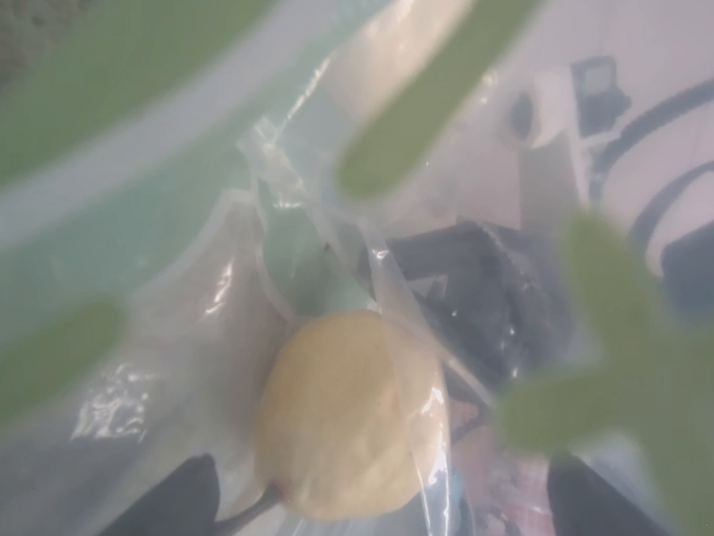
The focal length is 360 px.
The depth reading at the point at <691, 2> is 40.8 centimeters.
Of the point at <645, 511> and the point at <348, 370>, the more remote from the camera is the point at <645, 511>.
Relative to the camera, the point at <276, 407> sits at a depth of 11.6 centimeters.
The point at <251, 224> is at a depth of 12.7 centimeters.
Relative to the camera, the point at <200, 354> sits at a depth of 11.5 centimeters.
